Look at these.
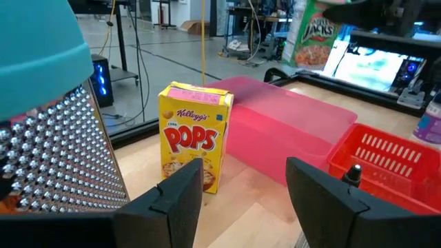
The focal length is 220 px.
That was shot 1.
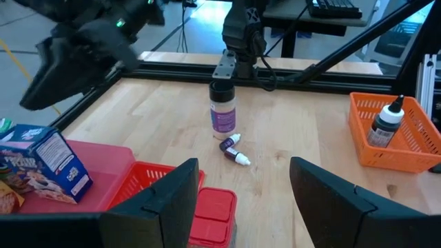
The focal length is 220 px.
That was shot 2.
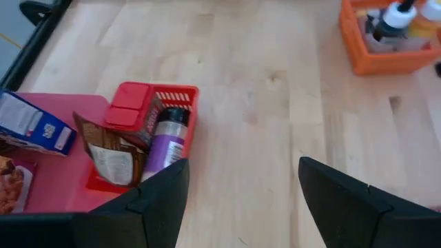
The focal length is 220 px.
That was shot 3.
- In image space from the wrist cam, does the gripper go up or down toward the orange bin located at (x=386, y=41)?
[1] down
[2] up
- [2]
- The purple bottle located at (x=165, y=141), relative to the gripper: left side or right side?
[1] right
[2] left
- [2]
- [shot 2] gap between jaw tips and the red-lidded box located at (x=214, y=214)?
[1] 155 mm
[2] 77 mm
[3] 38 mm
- [1]
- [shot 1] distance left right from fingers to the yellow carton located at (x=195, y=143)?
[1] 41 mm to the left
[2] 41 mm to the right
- [1]
